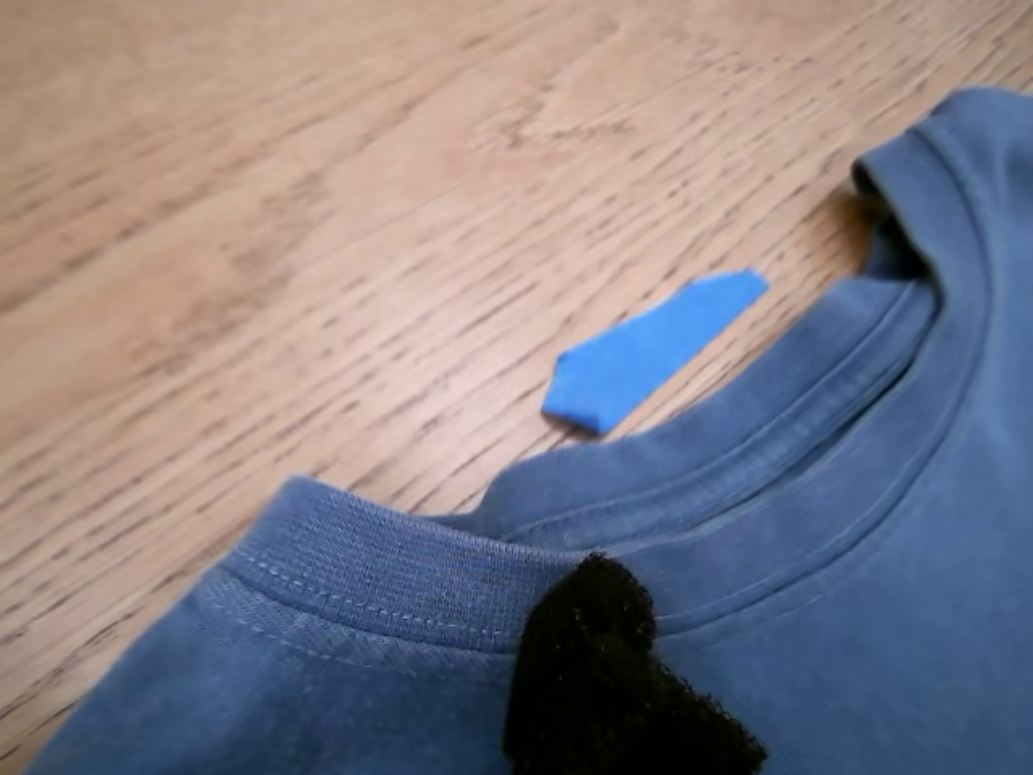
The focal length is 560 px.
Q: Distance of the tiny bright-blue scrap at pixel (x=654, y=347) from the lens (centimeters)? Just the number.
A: 13.3
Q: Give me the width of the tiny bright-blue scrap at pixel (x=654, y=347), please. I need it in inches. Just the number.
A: 0.7
